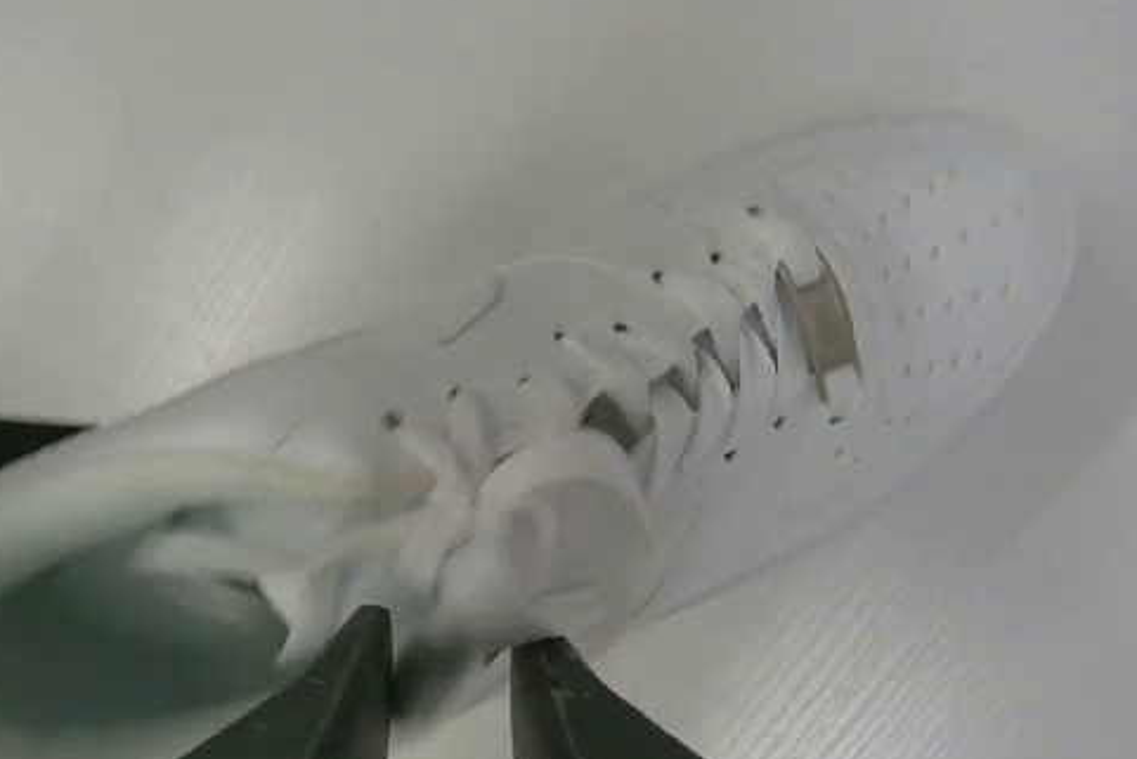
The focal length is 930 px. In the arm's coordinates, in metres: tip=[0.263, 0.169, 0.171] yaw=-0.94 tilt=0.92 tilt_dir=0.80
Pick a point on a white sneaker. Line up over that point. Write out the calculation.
White sneaker: pixel (892, 303)
Spot straight below the gripper: (451, 625)
Offset right in the picture ≈ 0.091 m
Offset up in the picture ≈ 0.074 m
Picture right, in the arm's axes = (cos(yaw), sin(yaw)) = (cos(-0.94), sin(-0.94)) = (0.590, -0.808)
Picture up, in the arm's axes = (-sin(yaw), cos(yaw)) = (0.808, 0.590)
Move = offset right · picture right + offset up · picture up = 0.091 · (0.590, -0.808) + 0.074 · (0.808, 0.590) = (0.113, -0.030) m
New position = tip + move = (0.263, 0.169) + (0.113, -0.030) = (0.376, 0.139) m
Distance to move = √(0.113² + (-0.030)²) = 0.117 m
Lined up already (within 0.02 m)? 0.117 ≥ 0.02, so no
